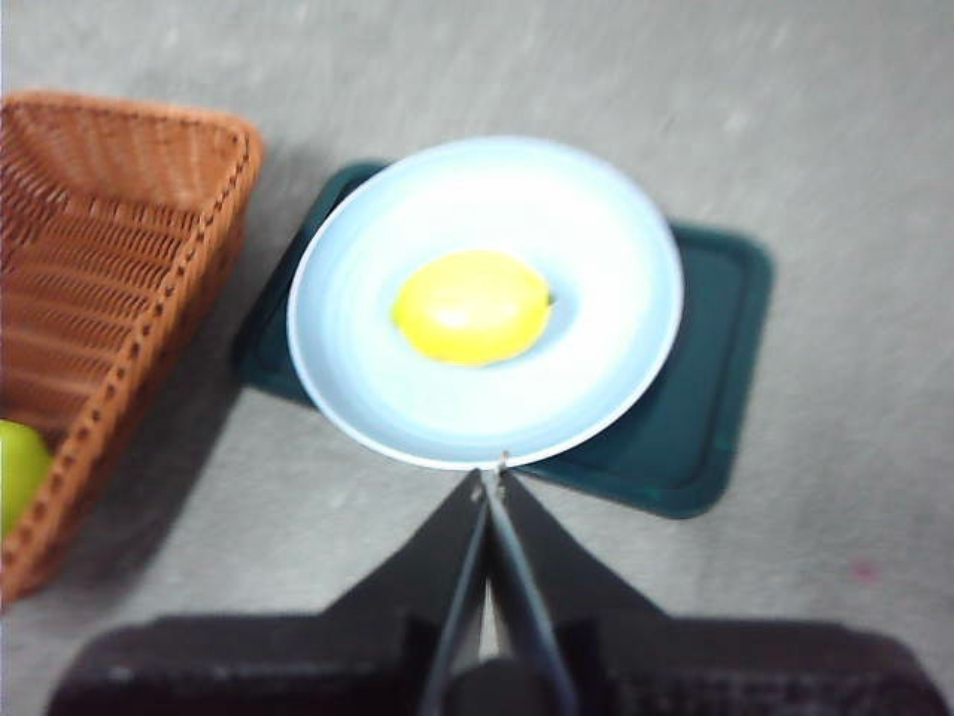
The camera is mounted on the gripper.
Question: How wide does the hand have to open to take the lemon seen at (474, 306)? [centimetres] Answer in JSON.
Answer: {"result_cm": 5}

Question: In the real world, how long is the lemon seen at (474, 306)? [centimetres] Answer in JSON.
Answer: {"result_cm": 7}

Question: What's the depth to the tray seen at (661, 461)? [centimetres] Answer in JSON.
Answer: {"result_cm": 32}

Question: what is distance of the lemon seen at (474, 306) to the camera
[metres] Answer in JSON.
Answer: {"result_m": 0.30}

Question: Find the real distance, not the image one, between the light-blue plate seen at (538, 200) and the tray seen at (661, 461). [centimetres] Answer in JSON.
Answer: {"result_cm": 16}

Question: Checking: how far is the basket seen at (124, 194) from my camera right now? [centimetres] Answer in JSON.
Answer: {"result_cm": 42}

